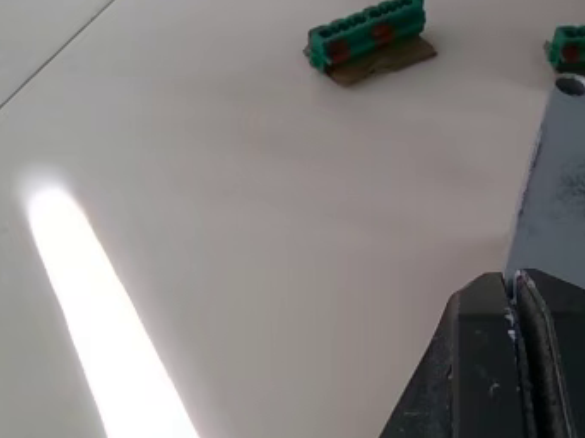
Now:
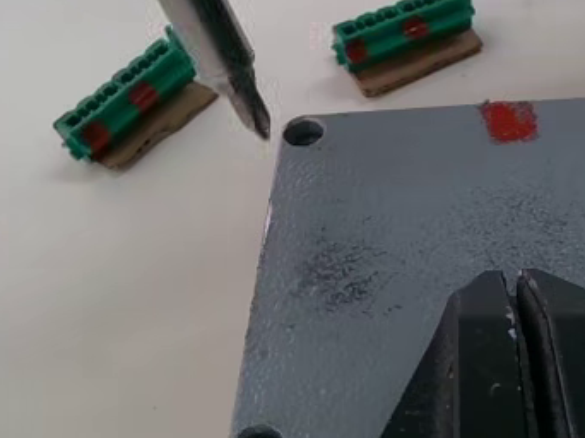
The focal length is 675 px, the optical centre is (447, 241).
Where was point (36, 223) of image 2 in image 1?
[269, 106]
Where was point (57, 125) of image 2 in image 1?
[311, 33]
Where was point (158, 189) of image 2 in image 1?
[374, 111]
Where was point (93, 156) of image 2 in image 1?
[327, 68]
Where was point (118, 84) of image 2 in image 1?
[367, 17]
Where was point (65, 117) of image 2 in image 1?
[320, 28]
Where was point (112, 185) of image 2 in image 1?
[340, 97]
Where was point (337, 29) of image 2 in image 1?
[560, 31]
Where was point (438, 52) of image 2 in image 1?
out of view
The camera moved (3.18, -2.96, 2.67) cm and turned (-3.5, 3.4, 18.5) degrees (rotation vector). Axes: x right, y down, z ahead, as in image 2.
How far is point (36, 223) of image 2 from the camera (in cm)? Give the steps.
Match in image 1: (269, 106)
Lens distortion: too large to triangulate
Depth by eye ≈ 19.0 cm
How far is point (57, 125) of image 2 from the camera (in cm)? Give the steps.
Match in image 1: (311, 33)
Lens distortion: too large to triangulate
Depth by eye ≈ 19.0 cm
